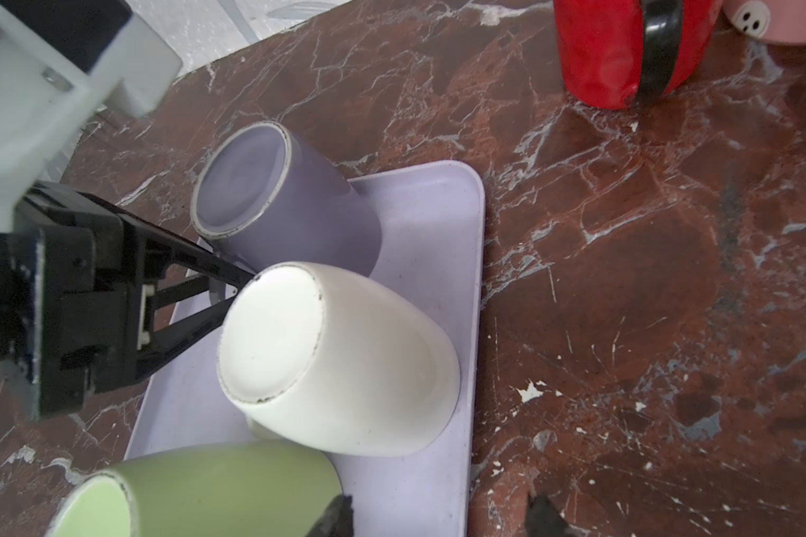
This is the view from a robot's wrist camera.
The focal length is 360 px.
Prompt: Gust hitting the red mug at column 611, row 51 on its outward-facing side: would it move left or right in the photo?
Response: left

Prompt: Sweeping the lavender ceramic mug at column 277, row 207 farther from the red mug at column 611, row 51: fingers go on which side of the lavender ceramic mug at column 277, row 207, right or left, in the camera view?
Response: right

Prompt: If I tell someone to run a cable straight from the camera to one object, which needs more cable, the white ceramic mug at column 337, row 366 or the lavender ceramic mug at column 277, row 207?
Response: the lavender ceramic mug

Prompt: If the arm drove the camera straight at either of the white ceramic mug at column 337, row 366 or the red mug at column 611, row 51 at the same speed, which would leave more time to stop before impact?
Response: the red mug

